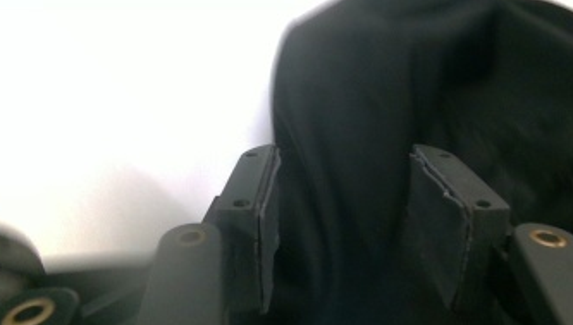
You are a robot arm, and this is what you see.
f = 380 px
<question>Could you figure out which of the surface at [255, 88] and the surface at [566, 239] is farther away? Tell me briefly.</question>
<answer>The surface at [255, 88].</answer>
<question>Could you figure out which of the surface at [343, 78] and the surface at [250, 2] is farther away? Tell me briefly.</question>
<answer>The surface at [250, 2].</answer>
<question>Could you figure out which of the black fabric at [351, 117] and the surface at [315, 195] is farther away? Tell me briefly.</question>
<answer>The black fabric at [351, 117].</answer>
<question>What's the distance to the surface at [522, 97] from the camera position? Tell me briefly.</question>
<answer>Roughly 18.0 cm from the viewpoint.</answer>
